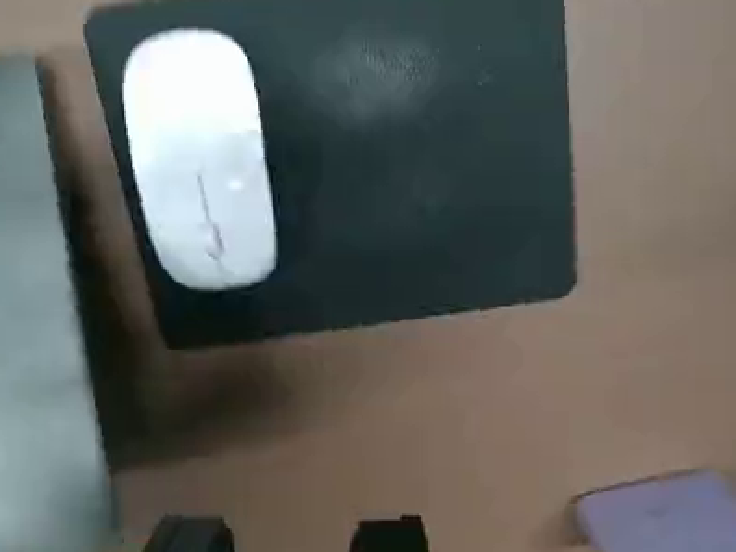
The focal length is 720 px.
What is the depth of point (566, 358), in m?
0.368
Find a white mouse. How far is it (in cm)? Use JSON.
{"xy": [203, 180], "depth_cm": 31.0}
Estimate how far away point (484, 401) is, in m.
0.376
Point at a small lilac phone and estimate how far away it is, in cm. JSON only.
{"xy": [690, 545], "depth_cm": 32.5}
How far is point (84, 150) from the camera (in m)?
0.331
